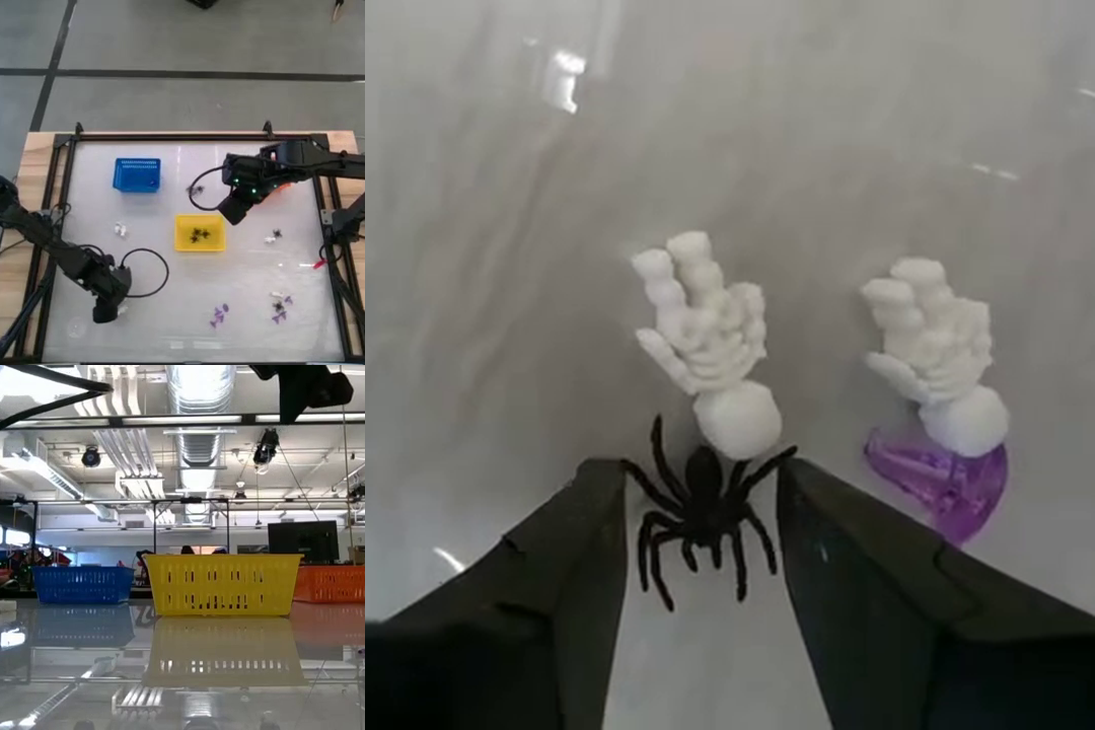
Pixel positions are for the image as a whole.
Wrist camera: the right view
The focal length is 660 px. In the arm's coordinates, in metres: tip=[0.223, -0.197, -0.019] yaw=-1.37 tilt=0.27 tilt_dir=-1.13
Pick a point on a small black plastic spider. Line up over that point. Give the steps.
Small black plastic spider: pixel (702, 503)
Going straight down, the gripper lands at: (703, 486)
Gap right in the picture ≈ -0.005 m
Gap up in the picture ≈ 0.005 m, ignoring height (the point only appears below the landing spot because of the viewpoint)
Picture right, in the arm's axes = (cos(yaw), sin(yaw)) = (cos(-1.37), sin(-1.37)) = (0.199, -0.980)
Picture up, in the arm's axes = (-sin(yaw), cos(yaw)) = (0.980, 0.199)
Move = gap right × picture right + gap up × picture up = -0.005 × (0.199, -0.980) + 0.005 × (0.980, 0.199) = (0.004, 0.006) m
New position = tip + move = (0.223, -0.197) + (0.004, 0.006) = (0.227, -0.191) m
Distance to move = √(0.004² + 0.006²) = 0.007 m
Lined up already (within 0.02 m)? 0.007 < 0.02, so yes
